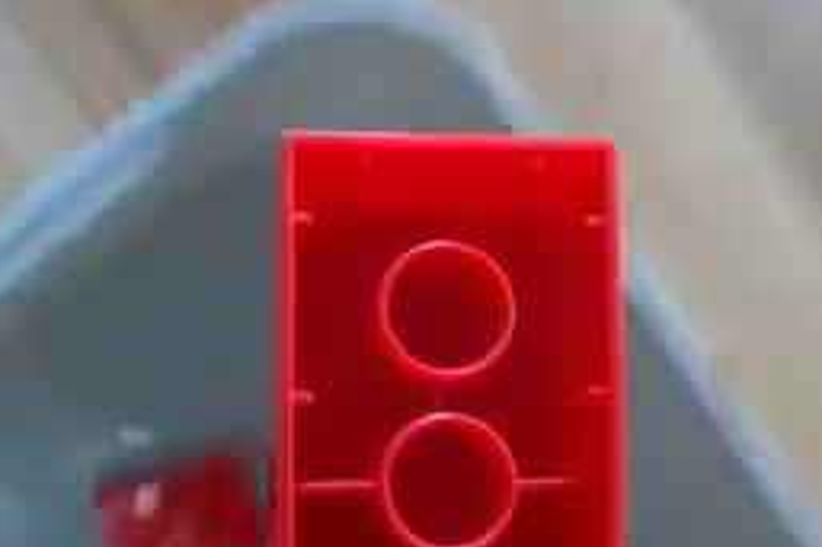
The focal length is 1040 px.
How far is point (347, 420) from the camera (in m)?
0.091
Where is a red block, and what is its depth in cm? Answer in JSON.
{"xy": [446, 500], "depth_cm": 9.2}
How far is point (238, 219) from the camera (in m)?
0.224
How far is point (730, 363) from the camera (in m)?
0.248
